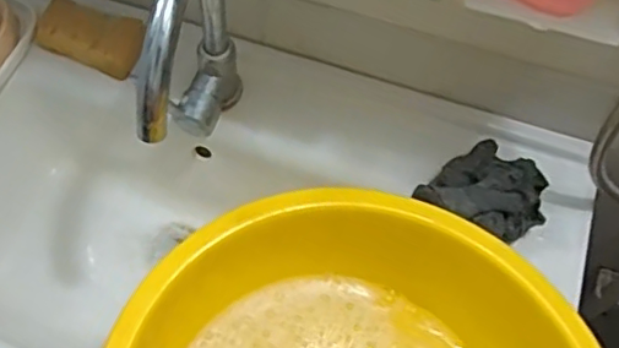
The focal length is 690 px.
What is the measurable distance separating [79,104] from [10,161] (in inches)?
4.13

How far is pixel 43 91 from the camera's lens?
77.4 cm

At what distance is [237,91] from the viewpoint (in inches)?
30.17

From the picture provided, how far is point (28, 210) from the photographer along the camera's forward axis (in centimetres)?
77.8

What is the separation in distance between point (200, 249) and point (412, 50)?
0.34 meters

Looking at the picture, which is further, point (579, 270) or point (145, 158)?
point (145, 158)

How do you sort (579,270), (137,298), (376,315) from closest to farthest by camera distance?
(137,298)
(376,315)
(579,270)

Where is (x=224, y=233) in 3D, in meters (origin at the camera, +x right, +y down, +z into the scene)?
(-0.069, 0.048, 0.549)

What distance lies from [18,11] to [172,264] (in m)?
0.44

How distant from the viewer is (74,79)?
788 mm

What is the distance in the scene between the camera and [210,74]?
0.71 meters

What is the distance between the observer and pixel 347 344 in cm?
63.4

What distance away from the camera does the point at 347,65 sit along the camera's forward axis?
30.63 inches

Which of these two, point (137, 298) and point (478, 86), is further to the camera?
point (478, 86)

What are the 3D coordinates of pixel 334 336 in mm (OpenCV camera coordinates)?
(20, 147, 637)

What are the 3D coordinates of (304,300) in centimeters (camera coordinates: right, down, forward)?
(-0.6, 11.8, 65.0)

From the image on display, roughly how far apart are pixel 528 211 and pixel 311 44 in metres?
0.28

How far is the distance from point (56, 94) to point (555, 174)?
21.98 inches

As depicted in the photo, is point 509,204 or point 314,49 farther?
point 314,49

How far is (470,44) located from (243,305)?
13.47 inches

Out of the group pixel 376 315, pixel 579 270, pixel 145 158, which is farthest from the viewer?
pixel 145 158

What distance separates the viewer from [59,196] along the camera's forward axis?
79.6 cm

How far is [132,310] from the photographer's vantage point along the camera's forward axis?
51.4cm
